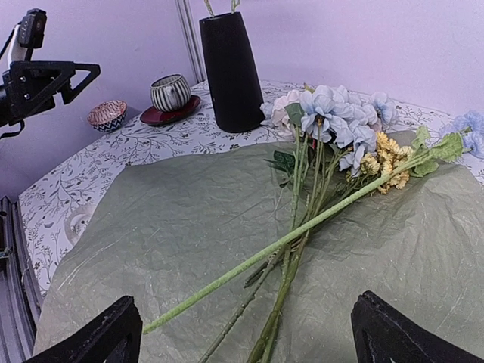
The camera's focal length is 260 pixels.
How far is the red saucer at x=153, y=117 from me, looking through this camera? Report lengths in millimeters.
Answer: 590
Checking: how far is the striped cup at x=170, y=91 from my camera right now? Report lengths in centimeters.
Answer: 53.9
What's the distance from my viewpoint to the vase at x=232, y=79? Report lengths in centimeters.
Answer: 40.8
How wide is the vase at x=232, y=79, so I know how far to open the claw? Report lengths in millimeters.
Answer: 86
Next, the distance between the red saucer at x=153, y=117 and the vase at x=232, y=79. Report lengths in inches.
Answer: 10.6
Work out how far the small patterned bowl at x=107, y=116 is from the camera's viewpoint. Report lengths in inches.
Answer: 24.0
